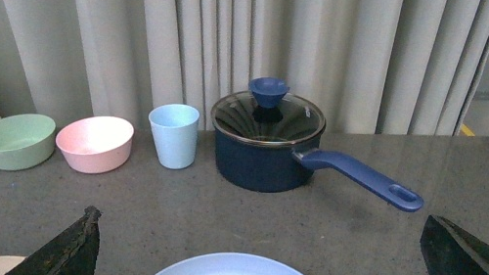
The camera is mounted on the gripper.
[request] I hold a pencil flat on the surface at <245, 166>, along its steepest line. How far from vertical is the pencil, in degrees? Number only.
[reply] 5
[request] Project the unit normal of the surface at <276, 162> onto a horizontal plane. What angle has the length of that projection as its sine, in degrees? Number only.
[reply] 86
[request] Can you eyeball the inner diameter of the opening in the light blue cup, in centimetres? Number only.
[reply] 8.0
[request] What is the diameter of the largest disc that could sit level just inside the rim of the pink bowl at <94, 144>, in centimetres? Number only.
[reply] 11.1
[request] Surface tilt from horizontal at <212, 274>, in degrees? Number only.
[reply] 38
